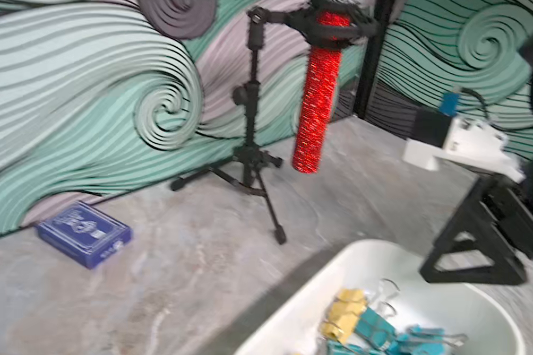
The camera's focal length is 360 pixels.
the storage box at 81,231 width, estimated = 6.1 cm
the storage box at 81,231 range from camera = 40.9 cm
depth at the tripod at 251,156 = 48.1 cm
